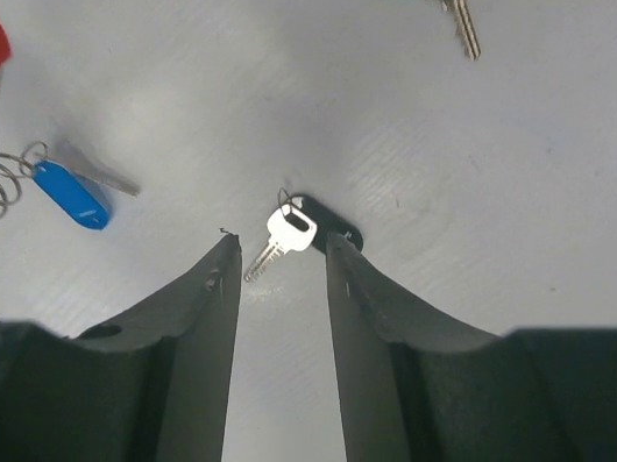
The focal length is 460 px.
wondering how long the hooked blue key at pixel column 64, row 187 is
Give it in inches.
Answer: Around 1.8 in long.
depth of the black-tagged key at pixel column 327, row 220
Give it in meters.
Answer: It's about 0.241 m away.
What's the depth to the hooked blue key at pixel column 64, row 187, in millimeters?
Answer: It's 230 mm away.
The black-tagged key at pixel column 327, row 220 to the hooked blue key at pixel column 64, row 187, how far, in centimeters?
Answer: Best guess: 13.6 cm.
